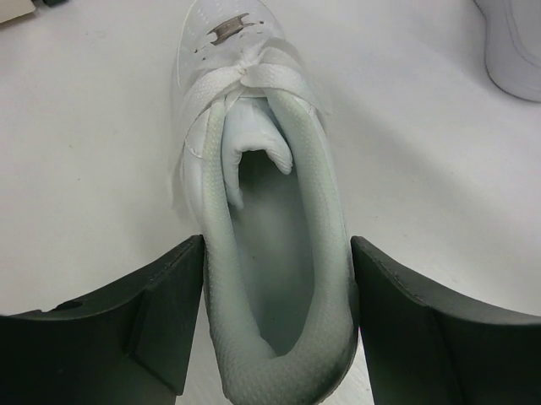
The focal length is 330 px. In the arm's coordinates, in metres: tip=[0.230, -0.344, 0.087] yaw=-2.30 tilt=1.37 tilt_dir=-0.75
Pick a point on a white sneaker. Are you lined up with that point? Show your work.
White sneaker: pixel (254, 169)
Spot straight below the gripper: (262, 286)
Offset right in the image ≈ -0.009 m
Offset up in the image ≈ 0.082 m
Image right, in the arm's axes = (cos(yaw), sin(yaw)) = (cos(-2.30), sin(-2.30)) = (-0.666, -0.746)
Image up, in the arm's axes = (-sin(yaw), cos(yaw)) = (0.746, -0.666)
Move = offset right × image right + offset up × image up = -0.009 × (-0.666, -0.746) + 0.082 × (0.746, -0.666) = (0.067, -0.048) m
Target = tip + move = (0.230, -0.344) + (0.067, -0.048) = (0.297, -0.392) m
Distance to move = √(0.067² + (-0.048)²) = 0.082 m
Lined up (within 0.02 m)? 0.082 ≥ 0.02, so no
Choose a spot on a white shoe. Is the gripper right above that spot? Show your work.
White shoe: pixel (513, 20)
Spot straight below the gripper: (262, 286)
Offset right in the image ≈ 0.229 m
Offset up in the image ≈ 0.251 m
Image right, in the arm's axes = (cos(yaw), sin(yaw)) = (cos(-2.30), sin(-2.30)) = (-0.666, -0.746)
Image up, in the arm's axes = (-sin(yaw), cos(yaw)) = (0.746, -0.666)
Move = offset right × image right + offset up × image up = 0.229 × (-0.666, -0.746) + 0.251 × (0.746, -0.666) = (0.035, -0.338) m
Target = tip + move = (0.230, -0.344) + (0.035, -0.338) = (0.265, -0.682) m
Distance to move = √(0.035² + (-0.338)²) = 0.340 m
Lined up (within 0.02 m)? 0.340 ≥ 0.02, so no
